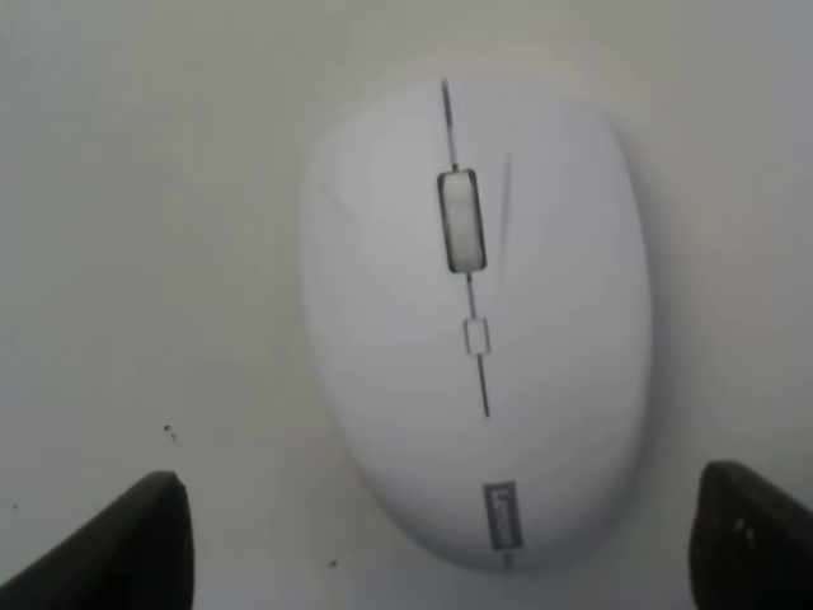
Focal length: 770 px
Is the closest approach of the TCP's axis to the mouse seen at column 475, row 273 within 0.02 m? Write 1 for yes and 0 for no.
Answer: 0
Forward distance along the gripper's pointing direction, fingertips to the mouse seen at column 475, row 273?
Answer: The mouse seen at column 475, row 273: 13 mm.
